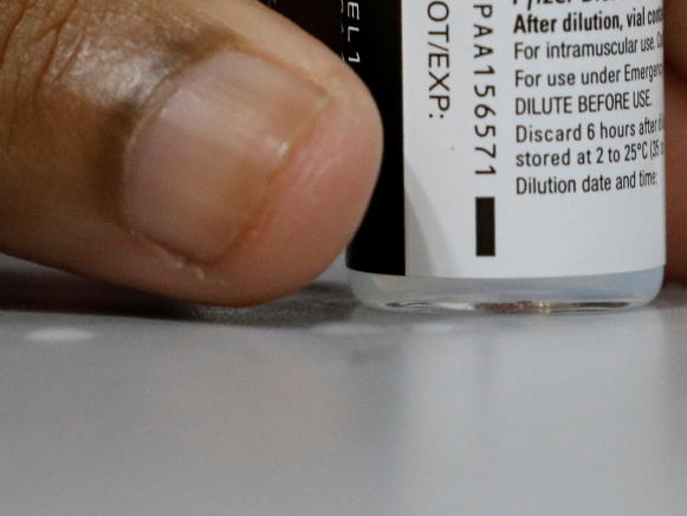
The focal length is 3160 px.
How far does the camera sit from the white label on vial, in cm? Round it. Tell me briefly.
About 16 cm.

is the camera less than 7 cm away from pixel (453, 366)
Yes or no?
no

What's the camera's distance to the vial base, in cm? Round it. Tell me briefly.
Roughly 17 cm.

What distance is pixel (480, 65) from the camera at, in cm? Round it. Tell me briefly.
It's 16 cm away.

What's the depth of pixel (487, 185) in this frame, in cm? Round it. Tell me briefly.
It's about 16 cm away.

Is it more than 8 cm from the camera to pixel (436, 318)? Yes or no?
yes

